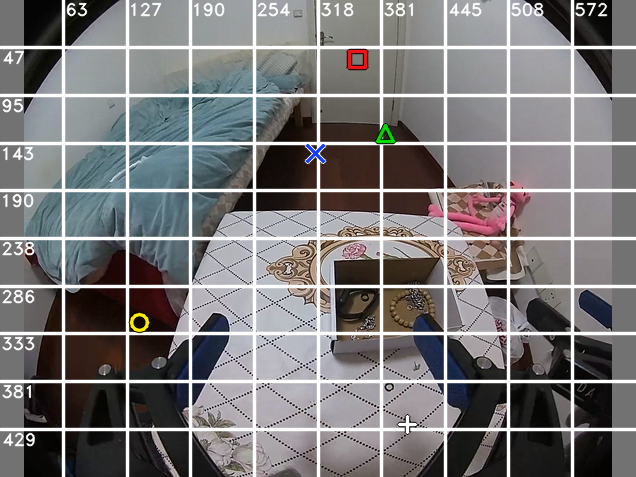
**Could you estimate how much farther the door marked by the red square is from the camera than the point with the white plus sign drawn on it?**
About 1337 millimetres

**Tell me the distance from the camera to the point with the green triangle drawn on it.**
About 1948 millimetres

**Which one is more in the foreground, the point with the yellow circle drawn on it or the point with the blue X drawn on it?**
The point with the yellow circle drawn on it

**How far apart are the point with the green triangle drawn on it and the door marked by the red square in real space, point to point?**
About 824 millimetres

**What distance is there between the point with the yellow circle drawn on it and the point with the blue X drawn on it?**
About 1601 millimetres

